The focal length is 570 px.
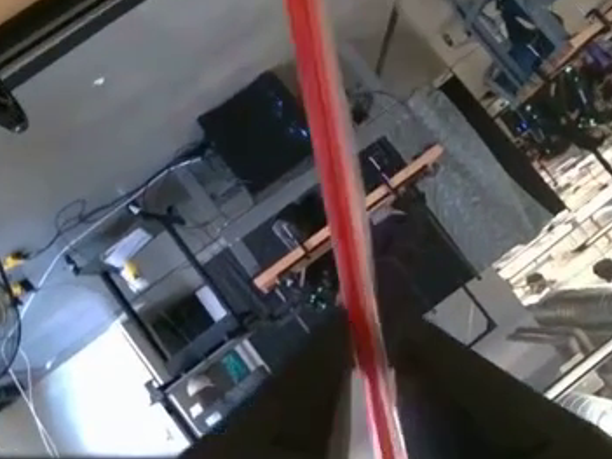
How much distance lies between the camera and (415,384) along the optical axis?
0.083m

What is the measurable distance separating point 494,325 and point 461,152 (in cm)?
110.3

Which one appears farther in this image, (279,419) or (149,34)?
(149,34)

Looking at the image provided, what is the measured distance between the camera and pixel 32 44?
1.385 feet

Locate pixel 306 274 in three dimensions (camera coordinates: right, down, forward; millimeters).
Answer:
(0, 239, 2969)

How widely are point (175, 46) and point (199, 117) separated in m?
0.664

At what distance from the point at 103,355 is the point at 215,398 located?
0.905 m

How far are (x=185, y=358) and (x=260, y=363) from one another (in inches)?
19.42

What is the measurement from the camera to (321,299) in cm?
298.8

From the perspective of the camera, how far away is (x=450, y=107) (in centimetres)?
319.1

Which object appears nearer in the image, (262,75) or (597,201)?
(262,75)

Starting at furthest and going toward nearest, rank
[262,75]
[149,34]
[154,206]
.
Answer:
1. [154,206]
2. [262,75]
3. [149,34]

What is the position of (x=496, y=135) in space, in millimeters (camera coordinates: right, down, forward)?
(1077, -532, 3213)

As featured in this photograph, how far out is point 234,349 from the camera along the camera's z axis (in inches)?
124.57

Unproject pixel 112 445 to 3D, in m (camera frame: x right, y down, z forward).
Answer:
(-1.271, 1.422, 3.673)

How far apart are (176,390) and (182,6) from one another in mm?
2208

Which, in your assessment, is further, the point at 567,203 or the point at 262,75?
the point at 567,203

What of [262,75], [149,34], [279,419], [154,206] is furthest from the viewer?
[154,206]

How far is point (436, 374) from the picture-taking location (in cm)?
7.6

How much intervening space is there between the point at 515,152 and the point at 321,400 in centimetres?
341.2

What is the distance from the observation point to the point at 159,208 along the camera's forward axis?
3197mm

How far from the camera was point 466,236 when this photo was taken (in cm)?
326.8

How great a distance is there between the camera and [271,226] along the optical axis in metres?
2.952
